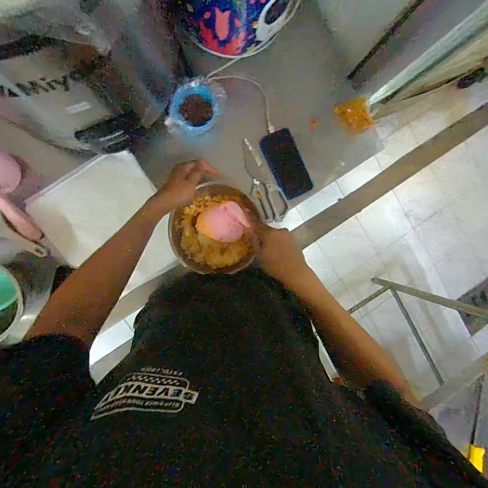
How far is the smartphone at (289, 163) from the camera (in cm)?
57.6
